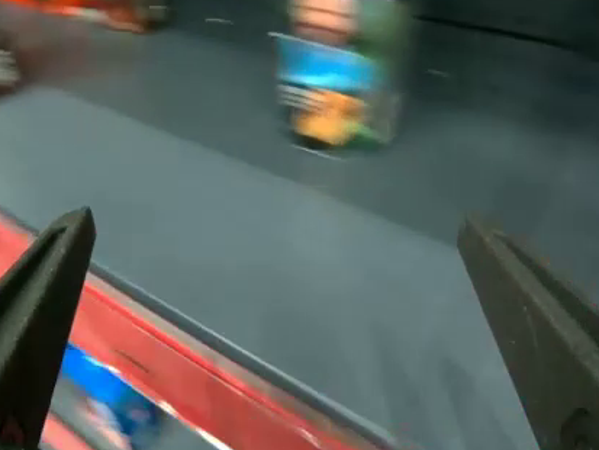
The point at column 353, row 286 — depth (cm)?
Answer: 26.3 centimeters
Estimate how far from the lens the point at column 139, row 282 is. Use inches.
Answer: 10.0 inches
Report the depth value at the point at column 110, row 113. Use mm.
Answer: 381 millimeters
